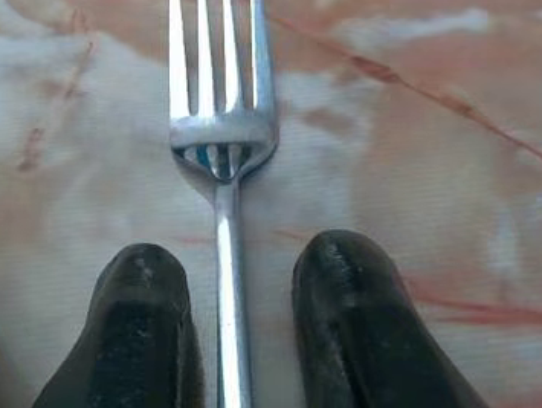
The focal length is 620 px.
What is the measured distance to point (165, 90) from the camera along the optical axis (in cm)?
14.7

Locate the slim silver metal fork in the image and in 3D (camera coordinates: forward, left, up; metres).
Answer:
(223, 132), at (0.133, 0.010, 0.015)

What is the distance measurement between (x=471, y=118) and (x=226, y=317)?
0.073m

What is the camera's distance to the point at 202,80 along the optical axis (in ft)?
0.470

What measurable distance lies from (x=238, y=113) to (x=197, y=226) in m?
0.028

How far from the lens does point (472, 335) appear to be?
110mm

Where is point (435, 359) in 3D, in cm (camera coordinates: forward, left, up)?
(7.1, -1.8, -1.8)

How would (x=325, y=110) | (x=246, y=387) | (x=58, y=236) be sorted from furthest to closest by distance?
(x=325, y=110)
(x=58, y=236)
(x=246, y=387)

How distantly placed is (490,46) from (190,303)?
3.88 inches

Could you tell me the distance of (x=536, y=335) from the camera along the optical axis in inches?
4.34

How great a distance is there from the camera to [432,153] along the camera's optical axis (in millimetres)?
135

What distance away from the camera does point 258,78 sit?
0.144 metres

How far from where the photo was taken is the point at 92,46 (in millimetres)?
158

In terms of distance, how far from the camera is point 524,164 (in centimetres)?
13.4

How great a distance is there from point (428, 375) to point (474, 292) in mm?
51

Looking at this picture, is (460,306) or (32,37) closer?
(460,306)

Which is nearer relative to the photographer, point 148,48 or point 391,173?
point 391,173

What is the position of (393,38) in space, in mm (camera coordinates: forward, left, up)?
(158, -29, 40)
